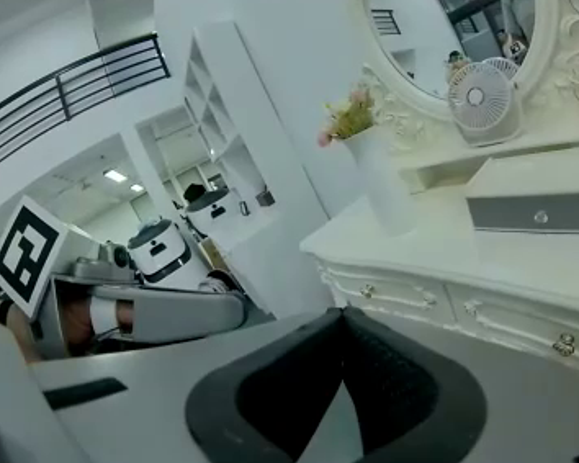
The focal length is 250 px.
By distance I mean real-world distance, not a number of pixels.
Euclidean the spot at (198, 262)–the spot at (184, 195) ... 2.7 ft.
Euclidean the spot at (233, 128)–the spot at (445, 89) ... 3.8 ft.
Euclidean the spot at (206, 226)–the spot at (277, 275) ... 5.1 ft.
the spot at (198, 262) depth from viewpoint ... 8.8 ft.
depth of the spot at (184, 195) ... 9.6 ft.
range to the spot at (206, 226) ... 8.9 ft.
